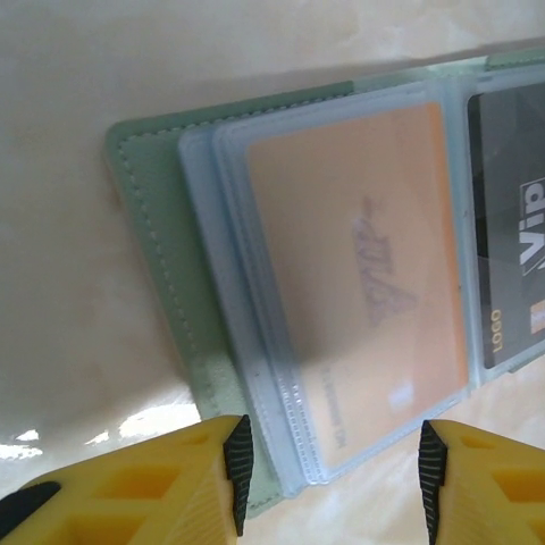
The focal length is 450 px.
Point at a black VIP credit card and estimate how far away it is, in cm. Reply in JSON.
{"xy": [528, 131], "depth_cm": 13.6}
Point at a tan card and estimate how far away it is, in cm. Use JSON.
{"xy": [352, 193], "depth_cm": 11.1}
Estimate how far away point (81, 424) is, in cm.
9.8
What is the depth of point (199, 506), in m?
0.063
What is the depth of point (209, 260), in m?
0.098
